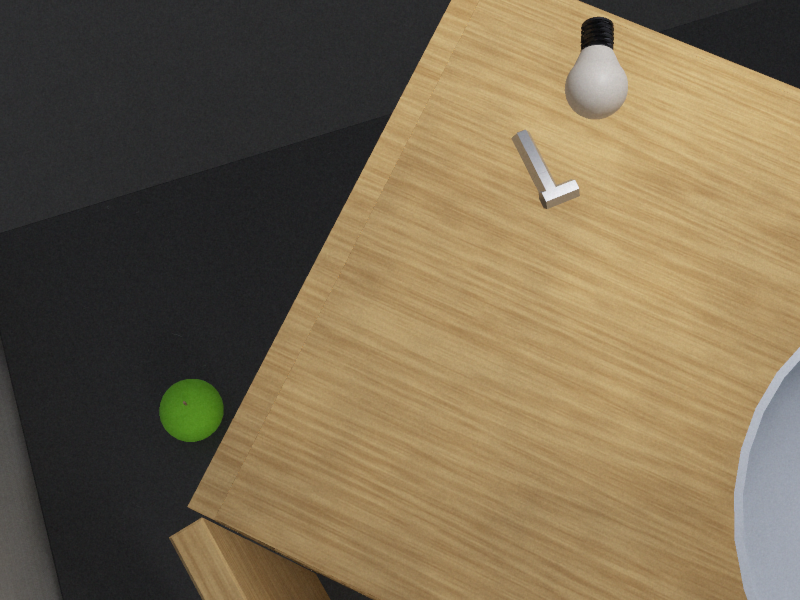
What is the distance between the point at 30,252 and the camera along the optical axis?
106.6 cm

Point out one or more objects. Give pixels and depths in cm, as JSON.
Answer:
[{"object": "hex key", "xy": [542, 173], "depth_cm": 40.6}]

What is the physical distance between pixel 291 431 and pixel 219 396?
24.55 inches

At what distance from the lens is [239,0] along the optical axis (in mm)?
2255

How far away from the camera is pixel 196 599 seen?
37.89 inches

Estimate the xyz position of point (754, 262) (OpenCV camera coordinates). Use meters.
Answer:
(0.145, -0.015, 0.404)

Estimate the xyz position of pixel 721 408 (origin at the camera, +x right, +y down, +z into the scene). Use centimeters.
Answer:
(12.5, 4.2, 38.5)

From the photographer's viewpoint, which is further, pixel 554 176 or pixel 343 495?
pixel 554 176

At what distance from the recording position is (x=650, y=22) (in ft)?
7.389

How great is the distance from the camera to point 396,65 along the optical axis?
221.1 centimetres

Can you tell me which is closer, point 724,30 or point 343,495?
point 343,495

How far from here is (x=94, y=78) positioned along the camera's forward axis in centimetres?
219.1

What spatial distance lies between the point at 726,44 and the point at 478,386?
90.6 cm

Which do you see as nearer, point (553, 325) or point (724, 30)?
point (553, 325)

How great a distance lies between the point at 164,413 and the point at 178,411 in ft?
0.056

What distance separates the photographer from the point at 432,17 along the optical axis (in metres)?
2.249

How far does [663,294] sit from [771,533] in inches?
3.95

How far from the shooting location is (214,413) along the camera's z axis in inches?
38.24
